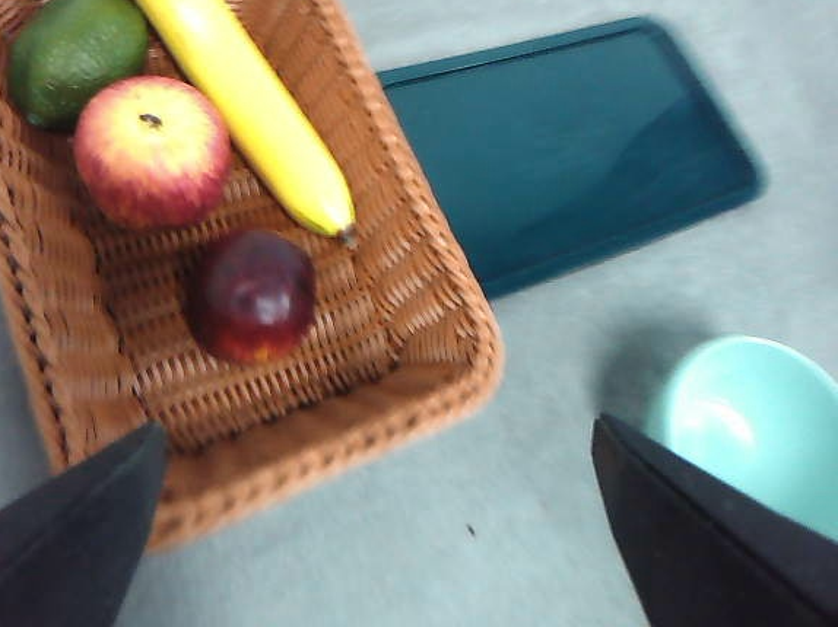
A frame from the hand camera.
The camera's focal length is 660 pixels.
Of the green fruit and the plum, the one closer to the gripper's fingertips is the plum.
The straight-line distance between the gripper tips and the red-orange apple is 213 mm.
To center the yellow banana on the tool axis, the gripper moves 77 mm to the left and 50 mm up.
Counting only the direction the gripper points, the yellow banana is ahead of the jaw tips by 247 mm.
